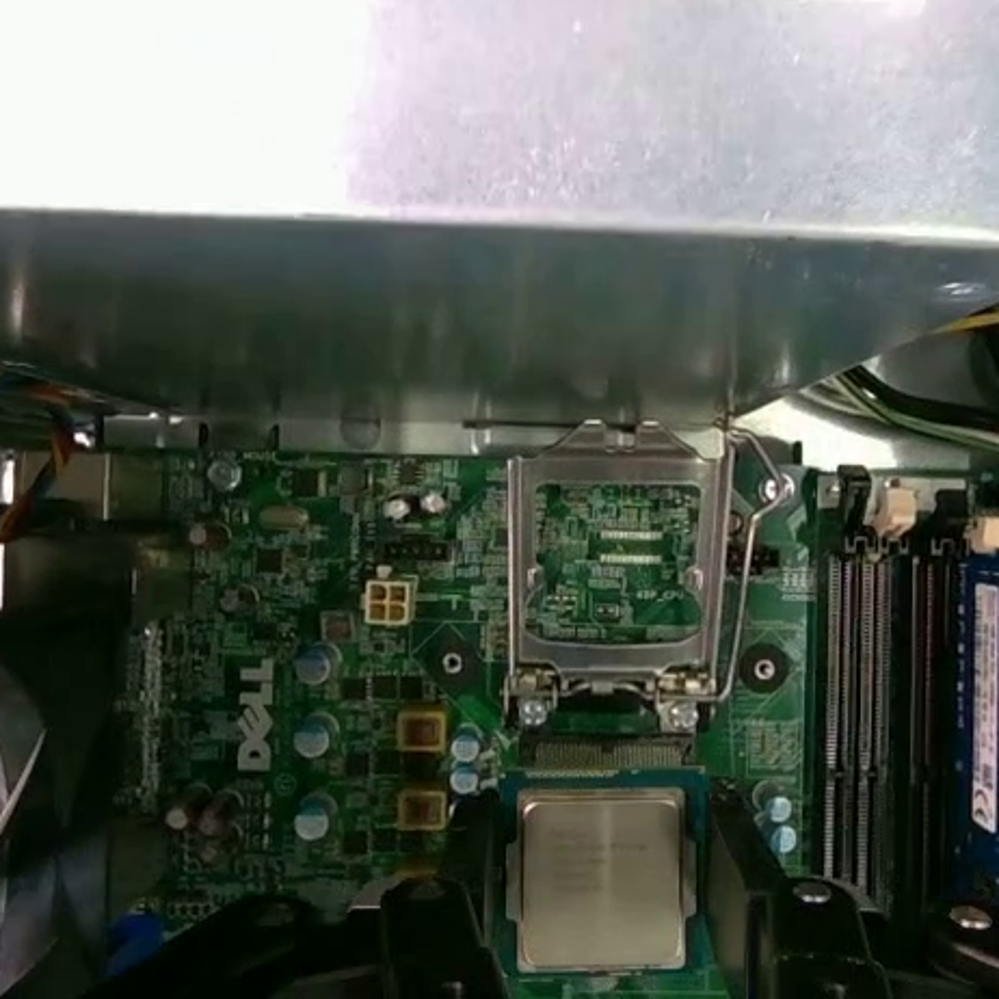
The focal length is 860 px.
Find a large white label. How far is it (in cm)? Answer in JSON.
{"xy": [989, 597], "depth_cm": 18.7}
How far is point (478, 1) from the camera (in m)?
0.07
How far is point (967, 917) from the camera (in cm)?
10.4
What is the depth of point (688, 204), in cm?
6.6
